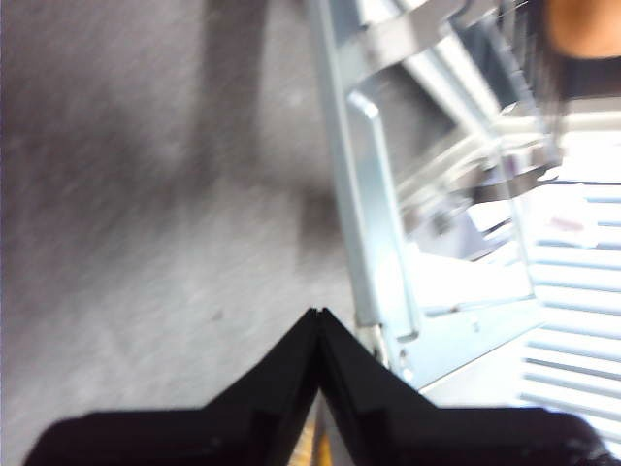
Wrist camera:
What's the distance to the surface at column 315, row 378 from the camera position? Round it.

The surface at column 315, row 378 lies at roughly 11 centimetres from the camera.

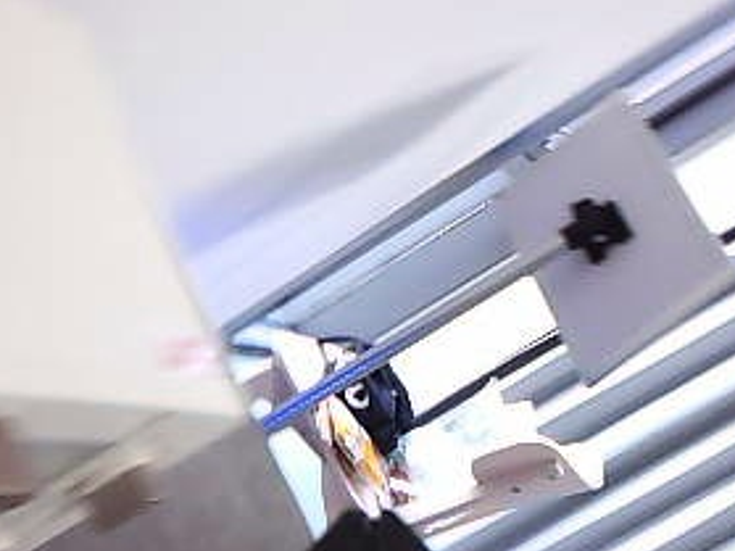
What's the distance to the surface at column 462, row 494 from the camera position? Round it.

The surface at column 462, row 494 lies at roughly 203 centimetres from the camera.

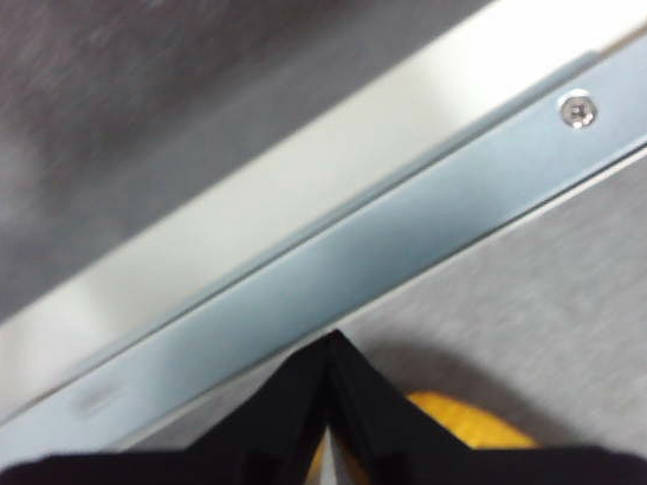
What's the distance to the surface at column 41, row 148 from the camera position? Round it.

The surface at column 41, row 148 lies at roughly 19 centimetres from the camera.

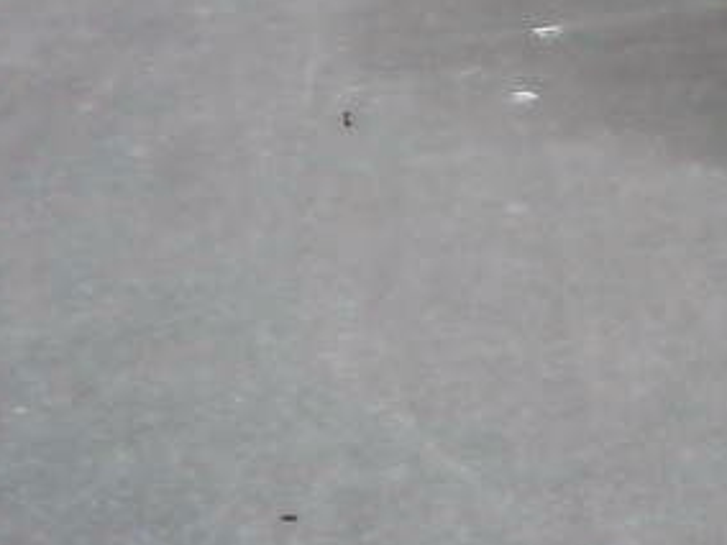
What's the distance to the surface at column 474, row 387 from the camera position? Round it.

The surface at column 474, row 387 lies at roughly 33 centimetres from the camera.

